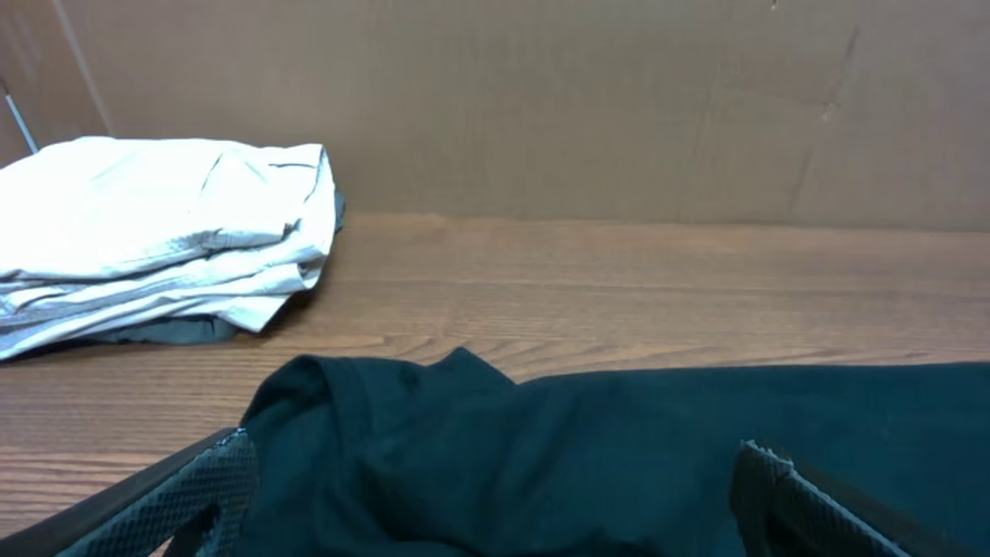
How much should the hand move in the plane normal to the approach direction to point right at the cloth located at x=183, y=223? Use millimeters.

The gripper should go 245 mm left and 59 mm down.

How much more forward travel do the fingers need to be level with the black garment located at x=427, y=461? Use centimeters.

10 cm in the pointing direction.

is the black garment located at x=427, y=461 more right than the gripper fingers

no

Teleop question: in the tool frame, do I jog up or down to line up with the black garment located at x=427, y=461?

It's down in the gripper's frame.

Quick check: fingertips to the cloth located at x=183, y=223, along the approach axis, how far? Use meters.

Around 0.30 m forward.

